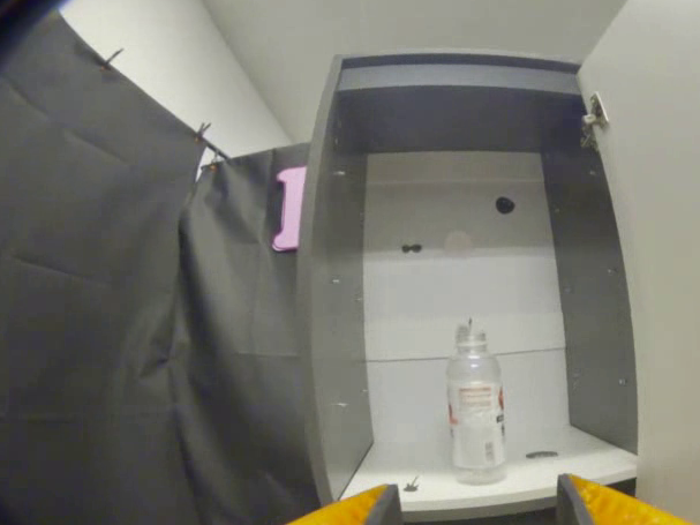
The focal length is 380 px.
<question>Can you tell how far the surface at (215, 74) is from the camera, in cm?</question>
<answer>218.3 centimetres.</answer>
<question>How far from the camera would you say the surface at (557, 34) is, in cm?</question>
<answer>172.8 centimetres.</answer>
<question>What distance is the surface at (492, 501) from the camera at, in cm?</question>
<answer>29.8 centimetres.</answer>
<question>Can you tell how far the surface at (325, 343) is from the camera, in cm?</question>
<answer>41.6 centimetres.</answer>
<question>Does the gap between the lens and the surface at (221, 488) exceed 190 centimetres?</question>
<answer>No.</answer>
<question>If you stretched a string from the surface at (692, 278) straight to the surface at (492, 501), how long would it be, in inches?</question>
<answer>13.2 inches.</answer>
